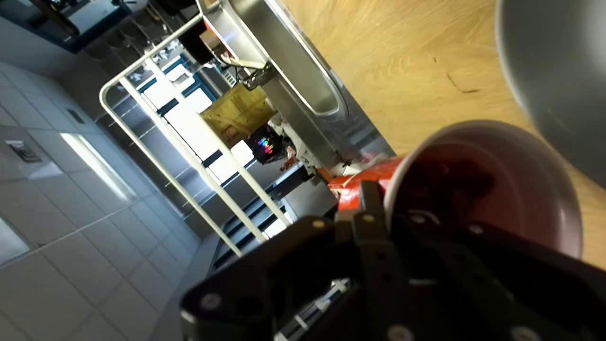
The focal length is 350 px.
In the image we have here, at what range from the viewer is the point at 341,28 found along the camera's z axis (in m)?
0.49

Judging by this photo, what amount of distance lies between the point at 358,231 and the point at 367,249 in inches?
0.73

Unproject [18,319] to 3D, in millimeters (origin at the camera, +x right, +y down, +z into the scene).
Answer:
(-2202, 1137, 2668)

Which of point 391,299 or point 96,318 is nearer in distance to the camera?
point 391,299

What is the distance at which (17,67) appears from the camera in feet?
16.66

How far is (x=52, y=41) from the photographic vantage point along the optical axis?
5.29 meters

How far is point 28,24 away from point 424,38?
6215 millimetres

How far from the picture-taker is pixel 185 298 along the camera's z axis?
0.09 metres

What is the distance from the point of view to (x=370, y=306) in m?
0.08

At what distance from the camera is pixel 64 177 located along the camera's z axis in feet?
13.92

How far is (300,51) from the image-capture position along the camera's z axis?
2.710 feet

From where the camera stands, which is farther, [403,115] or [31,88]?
[31,88]

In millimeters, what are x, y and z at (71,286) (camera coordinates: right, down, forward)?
(-2200, 1082, 3267)

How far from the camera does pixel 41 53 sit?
529.3 centimetres

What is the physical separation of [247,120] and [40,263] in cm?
301.7

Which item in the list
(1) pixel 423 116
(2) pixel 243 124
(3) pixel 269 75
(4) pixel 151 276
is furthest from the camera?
(4) pixel 151 276

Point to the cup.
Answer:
[535, 199]

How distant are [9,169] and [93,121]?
249.2 centimetres
